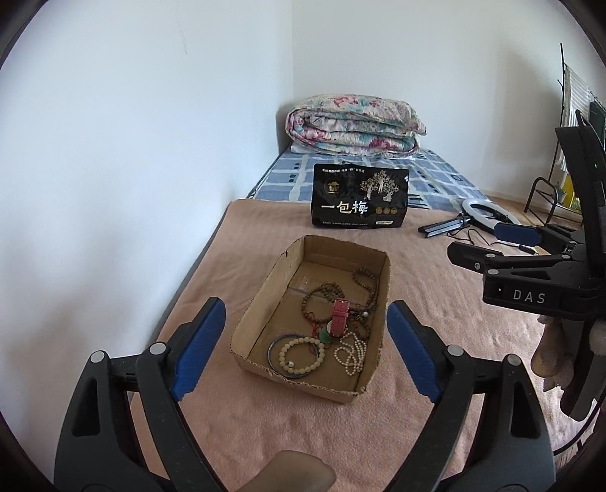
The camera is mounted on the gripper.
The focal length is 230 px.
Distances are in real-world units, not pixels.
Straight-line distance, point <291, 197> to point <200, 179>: 32 cm.
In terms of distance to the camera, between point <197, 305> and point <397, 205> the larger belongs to point <397, 205>.
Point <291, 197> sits 73 cm from the camera.
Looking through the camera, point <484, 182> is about 153 cm away.
